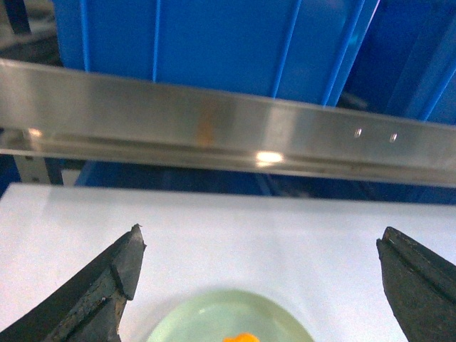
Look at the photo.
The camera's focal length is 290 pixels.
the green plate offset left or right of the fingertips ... 3.1 cm to the left
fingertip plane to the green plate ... 10.8 cm
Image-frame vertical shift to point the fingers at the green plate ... down
